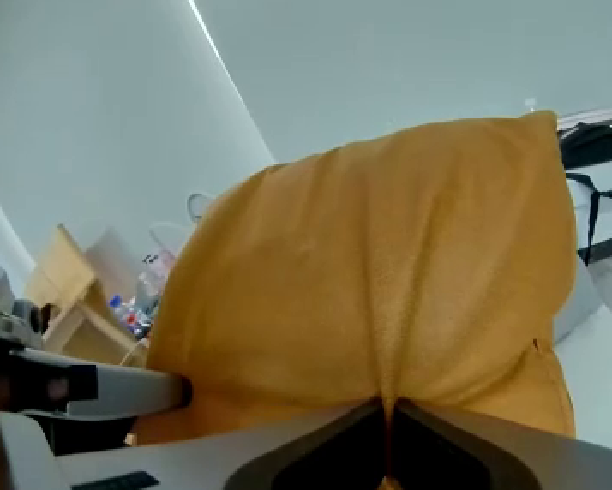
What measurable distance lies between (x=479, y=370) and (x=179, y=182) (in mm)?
1140

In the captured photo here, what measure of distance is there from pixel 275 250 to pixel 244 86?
78.7cm

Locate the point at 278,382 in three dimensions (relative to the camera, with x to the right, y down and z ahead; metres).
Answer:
(-0.018, 0.072, 0.131)

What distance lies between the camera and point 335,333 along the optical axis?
0.120 metres

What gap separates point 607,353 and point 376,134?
0.786 meters

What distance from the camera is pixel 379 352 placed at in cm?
10.3

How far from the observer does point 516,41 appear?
0.483m

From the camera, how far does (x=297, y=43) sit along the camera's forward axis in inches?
25.96

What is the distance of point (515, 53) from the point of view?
0.502m

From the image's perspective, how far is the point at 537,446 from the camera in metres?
0.039

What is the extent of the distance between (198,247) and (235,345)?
2.68 inches

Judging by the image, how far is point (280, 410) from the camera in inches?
5.12

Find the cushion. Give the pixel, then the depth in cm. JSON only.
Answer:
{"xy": [376, 285], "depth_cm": 11.2}

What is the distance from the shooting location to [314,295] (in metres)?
0.130

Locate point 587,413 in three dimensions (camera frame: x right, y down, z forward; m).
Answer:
(0.382, 0.248, 0.176)

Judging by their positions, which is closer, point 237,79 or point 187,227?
point 237,79

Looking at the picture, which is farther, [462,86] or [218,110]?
[218,110]

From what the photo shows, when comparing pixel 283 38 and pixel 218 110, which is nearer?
pixel 283 38
